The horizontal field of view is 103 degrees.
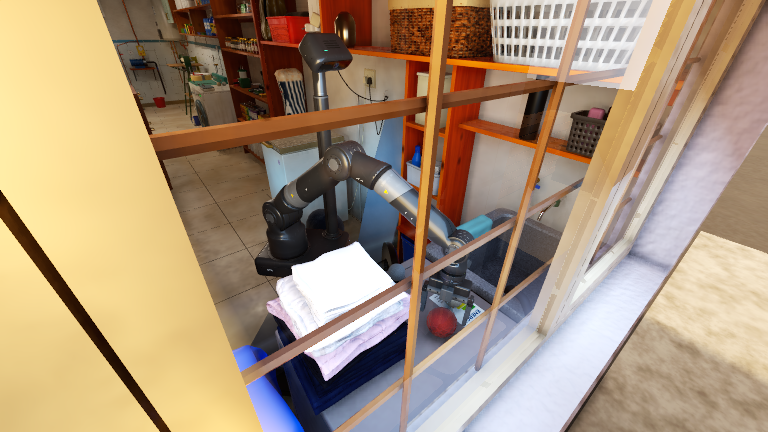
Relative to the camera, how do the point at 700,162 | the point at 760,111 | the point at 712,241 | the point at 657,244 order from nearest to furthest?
the point at 760,111 < the point at 700,162 < the point at 657,244 < the point at 712,241

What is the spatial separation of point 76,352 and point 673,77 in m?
0.62

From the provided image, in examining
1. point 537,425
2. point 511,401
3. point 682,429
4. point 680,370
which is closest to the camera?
point 537,425

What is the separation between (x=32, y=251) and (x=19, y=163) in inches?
1.04

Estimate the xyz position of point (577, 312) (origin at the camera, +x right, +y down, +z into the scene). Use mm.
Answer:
(460, 229, 726)

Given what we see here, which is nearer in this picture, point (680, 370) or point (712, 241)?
point (680, 370)

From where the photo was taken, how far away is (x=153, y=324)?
4.31 inches

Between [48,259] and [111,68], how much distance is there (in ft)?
0.20

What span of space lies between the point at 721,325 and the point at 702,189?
6.597 ft

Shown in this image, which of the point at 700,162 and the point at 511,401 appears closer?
the point at 511,401

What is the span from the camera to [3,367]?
0.288 ft

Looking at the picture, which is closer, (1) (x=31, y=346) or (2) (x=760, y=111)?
(1) (x=31, y=346)

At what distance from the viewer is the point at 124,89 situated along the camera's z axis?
7.9cm

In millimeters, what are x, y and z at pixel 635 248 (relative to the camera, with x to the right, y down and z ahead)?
(748, 97, 909)

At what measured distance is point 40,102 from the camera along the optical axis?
0.234 ft

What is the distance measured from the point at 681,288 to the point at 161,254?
318.2 centimetres

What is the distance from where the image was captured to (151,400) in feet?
0.40

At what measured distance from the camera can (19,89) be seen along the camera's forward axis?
69mm

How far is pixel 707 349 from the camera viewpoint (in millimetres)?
1825

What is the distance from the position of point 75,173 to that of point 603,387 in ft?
7.16

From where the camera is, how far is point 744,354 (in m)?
1.80

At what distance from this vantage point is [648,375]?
1.68 m

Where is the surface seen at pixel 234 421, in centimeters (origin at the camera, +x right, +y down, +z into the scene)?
(-7.7, 10.5, 15.7)
